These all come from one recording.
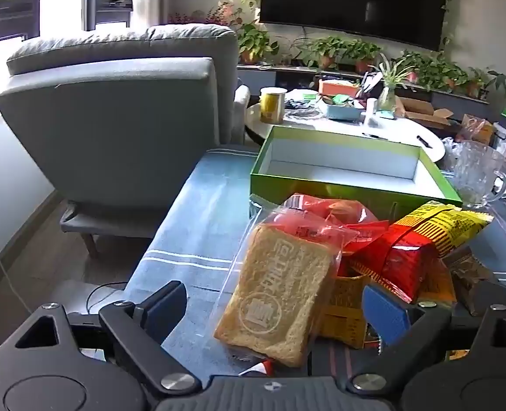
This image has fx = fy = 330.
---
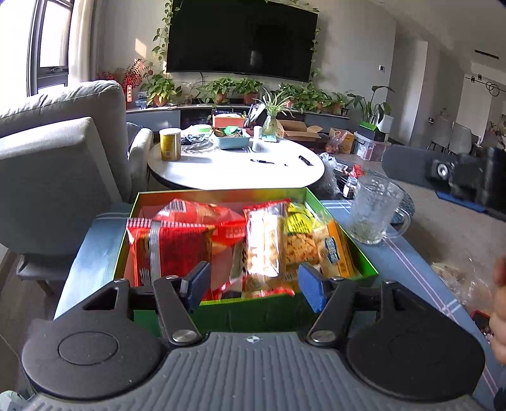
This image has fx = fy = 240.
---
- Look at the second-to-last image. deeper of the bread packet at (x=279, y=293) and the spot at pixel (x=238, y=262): the spot at pixel (x=238, y=262)
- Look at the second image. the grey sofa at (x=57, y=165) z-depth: 32cm
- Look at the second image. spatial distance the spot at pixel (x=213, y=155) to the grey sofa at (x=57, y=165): 67cm
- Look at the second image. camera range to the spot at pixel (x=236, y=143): 101cm
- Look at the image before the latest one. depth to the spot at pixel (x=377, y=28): 228cm
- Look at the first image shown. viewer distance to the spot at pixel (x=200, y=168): 55cm
